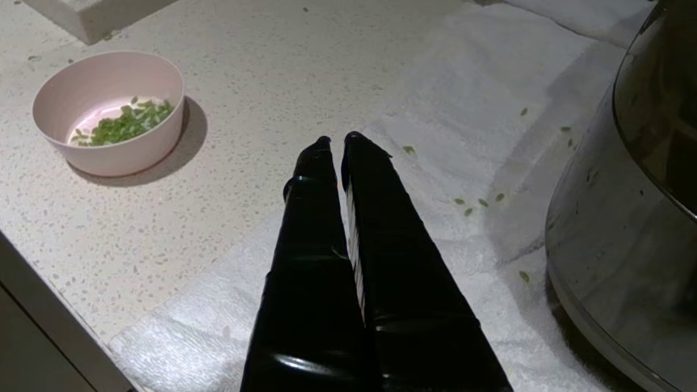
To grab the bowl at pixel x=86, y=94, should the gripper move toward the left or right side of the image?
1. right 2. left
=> 2
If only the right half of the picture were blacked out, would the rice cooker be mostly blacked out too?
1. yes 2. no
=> 1
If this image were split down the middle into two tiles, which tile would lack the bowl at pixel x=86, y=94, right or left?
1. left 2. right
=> 2
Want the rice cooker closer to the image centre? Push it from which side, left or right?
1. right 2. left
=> 1
